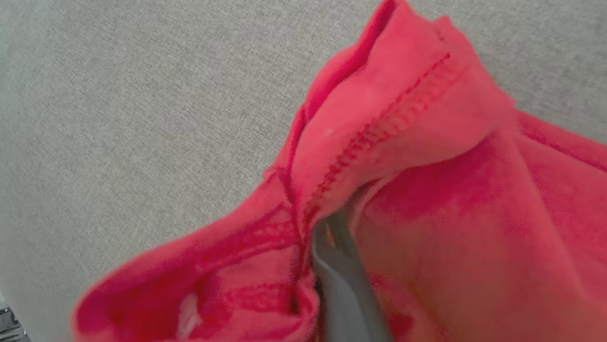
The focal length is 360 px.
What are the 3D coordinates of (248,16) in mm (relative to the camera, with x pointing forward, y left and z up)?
(186, 30, 84)

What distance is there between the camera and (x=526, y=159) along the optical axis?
0.129 m

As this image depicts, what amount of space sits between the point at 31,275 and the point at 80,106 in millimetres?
115

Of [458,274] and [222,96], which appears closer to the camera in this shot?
[458,274]

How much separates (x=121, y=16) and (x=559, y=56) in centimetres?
24.1

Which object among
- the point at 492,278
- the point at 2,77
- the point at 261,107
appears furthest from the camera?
the point at 2,77

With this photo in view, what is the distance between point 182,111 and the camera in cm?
18.9

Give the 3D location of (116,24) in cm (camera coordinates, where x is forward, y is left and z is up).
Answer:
(21.8, 12.1, 9.4)

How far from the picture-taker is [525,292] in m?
0.114

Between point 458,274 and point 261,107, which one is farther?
point 261,107

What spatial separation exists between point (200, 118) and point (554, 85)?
16.0 centimetres

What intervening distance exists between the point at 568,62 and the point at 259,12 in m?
0.143

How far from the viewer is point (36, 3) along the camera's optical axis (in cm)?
25.6

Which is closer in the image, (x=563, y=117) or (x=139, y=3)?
(x=563, y=117)

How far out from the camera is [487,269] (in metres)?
0.119

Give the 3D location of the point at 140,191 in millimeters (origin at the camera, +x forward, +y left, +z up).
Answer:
(193, 89, -11)

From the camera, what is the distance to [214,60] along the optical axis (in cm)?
18.8

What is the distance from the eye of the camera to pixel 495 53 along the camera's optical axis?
0.146 meters

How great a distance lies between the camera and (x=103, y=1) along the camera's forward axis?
0.744ft

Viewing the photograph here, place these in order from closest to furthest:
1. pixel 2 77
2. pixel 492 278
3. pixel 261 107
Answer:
pixel 492 278 < pixel 261 107 < pixel 2 77

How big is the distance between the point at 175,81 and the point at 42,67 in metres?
0.124

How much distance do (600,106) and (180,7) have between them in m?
0.212

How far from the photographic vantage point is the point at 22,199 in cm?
23.6
